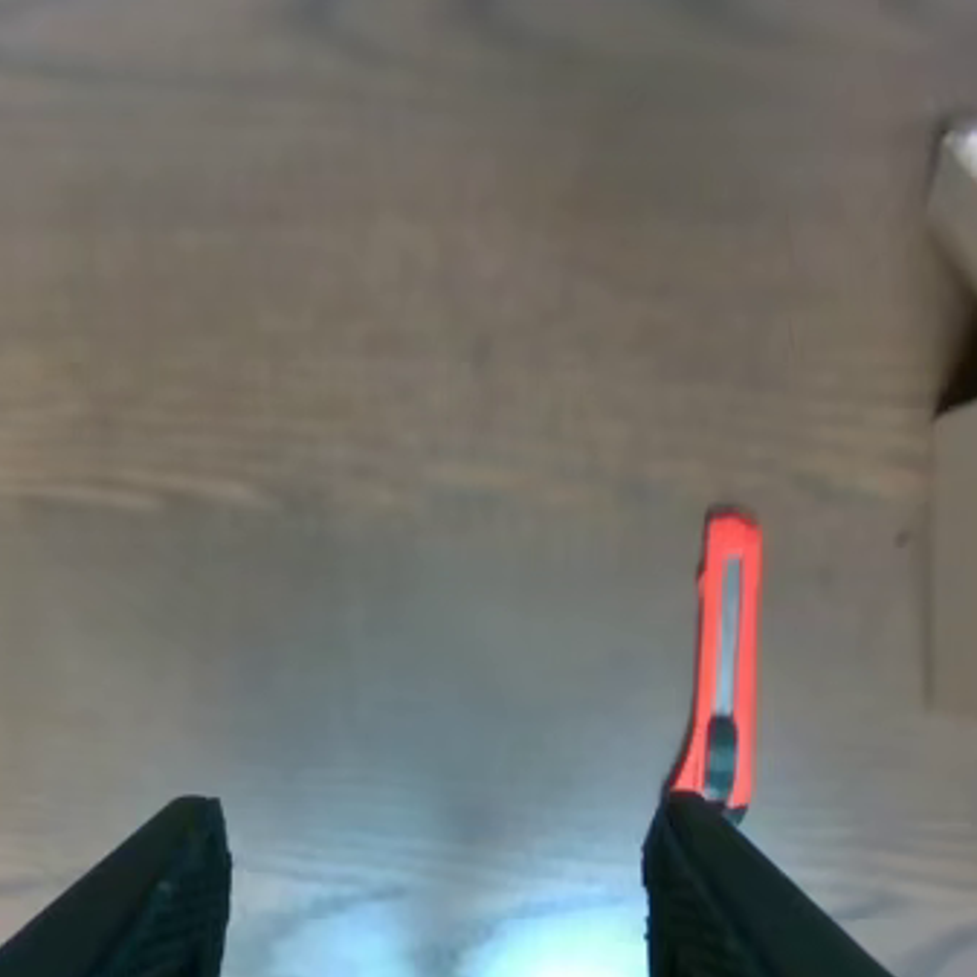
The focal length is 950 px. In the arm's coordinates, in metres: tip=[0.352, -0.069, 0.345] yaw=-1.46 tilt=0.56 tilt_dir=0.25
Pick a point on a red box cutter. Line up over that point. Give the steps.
Red box cutter: at (714, 772)
Going straight down, the gripper lands at: (482, 658)
Error right in the picture ~ 0.105 m
Error up in the picture ~ -0.049 m
Picture right, in the arm's axes = (cos(yaw), sin(yaw)) = (cos(-1.46), sin(-1.46)) = (0.111, -0.994)
Picture up, in the arm's axes = (-sin(yaw), cos(yaw)) = (0.994, 0.111)
Move = error right * picture right + error up * picture up = 0.105 * (0.111, -0.994) + (-0.049) * (0.994, 0.111) = (-0.037, -0.110) m
Goal = tip + move = (0.352, -0.069) + (-0.037, -0.110) = (0.315, -0.179) m
Length of the move = sqrt((-0.037)**2 + (-0.110)**2) = 0.116 m
Lined up before moving (within 0.02 m)? 0.116 >= 0.02, so no
